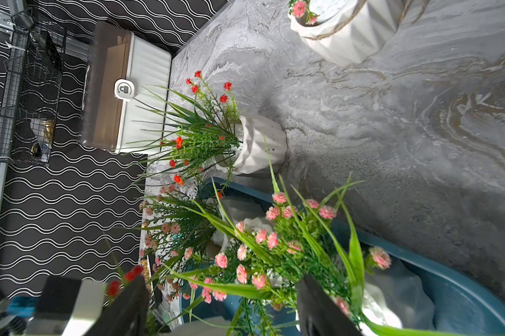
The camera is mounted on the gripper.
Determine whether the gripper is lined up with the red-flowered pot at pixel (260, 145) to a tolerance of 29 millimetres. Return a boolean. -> False
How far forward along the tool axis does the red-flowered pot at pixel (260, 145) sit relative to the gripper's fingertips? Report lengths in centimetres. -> 21.4
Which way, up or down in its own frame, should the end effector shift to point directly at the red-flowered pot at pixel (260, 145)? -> down
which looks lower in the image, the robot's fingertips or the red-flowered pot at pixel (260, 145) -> The robot's fingertips
